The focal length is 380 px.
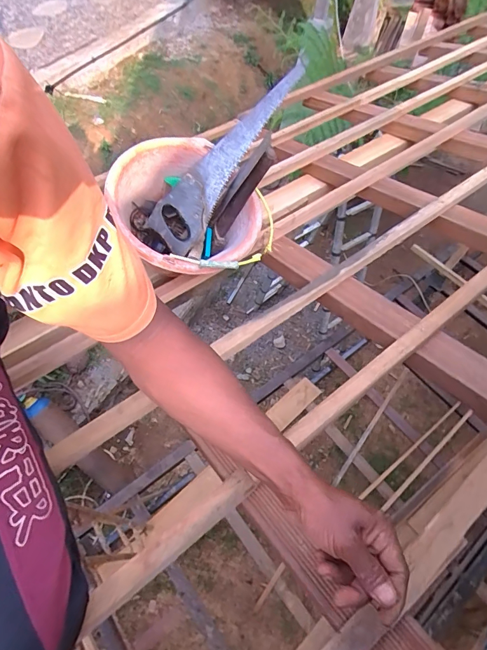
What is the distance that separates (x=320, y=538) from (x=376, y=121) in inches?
49.63

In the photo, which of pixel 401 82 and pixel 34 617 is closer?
pixel 34 617

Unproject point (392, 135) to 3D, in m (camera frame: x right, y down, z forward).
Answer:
(0.491, -0.625, 1.249)

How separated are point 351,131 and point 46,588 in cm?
124.9

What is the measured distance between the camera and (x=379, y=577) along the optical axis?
348 millimetres

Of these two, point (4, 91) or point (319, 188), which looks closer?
point (4, 91)

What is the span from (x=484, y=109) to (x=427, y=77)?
0.967 ft

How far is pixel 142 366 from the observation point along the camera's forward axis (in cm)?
40.7

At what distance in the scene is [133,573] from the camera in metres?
0.439

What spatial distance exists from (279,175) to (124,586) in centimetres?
100.7

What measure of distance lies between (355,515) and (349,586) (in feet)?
0.210

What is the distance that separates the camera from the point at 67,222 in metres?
0.252

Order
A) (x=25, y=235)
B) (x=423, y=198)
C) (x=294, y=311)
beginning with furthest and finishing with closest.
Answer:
(x=423, y=198) > (x=294, y=311) > (x=25, y=235)

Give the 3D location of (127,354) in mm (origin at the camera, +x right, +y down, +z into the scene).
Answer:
(-125, 32, 408)

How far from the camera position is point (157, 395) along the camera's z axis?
413 millimetres

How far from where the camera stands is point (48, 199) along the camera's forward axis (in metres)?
0.234

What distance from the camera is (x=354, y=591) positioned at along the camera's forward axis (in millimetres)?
352

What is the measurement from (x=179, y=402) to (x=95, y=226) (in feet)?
0.673

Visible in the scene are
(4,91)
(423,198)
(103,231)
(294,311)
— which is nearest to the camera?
(4,91)

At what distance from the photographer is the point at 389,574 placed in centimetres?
35.3

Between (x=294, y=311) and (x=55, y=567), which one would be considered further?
(x=294, y=311)

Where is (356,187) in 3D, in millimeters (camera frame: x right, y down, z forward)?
(290, -354, 975)

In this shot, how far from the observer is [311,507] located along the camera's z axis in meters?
0.376
